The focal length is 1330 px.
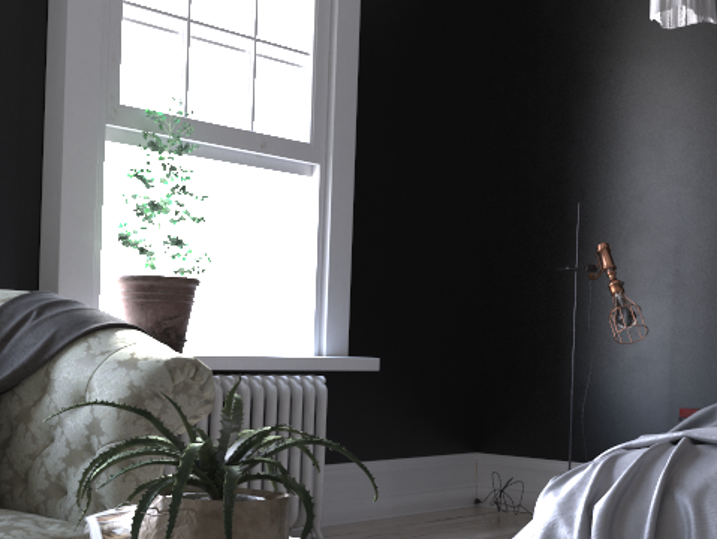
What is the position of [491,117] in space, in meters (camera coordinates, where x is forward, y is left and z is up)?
(8.25, -0.83, 0.94)

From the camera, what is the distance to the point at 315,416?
705 centimetres

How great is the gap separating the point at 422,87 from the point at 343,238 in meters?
1.25

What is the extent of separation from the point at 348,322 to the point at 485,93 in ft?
6.57

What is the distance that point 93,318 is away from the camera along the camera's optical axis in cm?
441

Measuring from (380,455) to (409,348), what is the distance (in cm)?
65

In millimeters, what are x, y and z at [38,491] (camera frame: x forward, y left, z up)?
(4199, 995, -695)

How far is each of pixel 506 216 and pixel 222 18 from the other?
2425mm

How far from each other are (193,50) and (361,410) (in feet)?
7.23

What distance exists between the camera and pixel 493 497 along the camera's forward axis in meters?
8.00

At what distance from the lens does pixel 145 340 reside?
4320 millimetres

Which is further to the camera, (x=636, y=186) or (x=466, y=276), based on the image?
(x=466, y=276)

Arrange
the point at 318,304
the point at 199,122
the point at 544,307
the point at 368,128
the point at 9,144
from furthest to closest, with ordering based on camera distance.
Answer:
the point at 544,307 → the point at 368,128 → the point at 318,304 → the point at 199,122 → the point at 9,144

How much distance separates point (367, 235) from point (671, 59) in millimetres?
1986

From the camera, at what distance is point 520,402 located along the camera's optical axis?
7.97m

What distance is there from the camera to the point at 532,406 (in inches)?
311

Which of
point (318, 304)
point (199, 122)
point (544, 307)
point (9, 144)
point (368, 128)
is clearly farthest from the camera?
point (544, 307)

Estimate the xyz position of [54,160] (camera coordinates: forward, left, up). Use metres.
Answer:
(5.74, 1.27, 0.45)

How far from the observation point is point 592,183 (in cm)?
774

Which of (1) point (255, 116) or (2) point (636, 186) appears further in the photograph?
(2) point (636, 186)

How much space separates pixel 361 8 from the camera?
24.1ft

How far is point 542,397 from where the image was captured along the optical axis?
7.87 metres

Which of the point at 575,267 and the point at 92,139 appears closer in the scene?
the point at 92,139
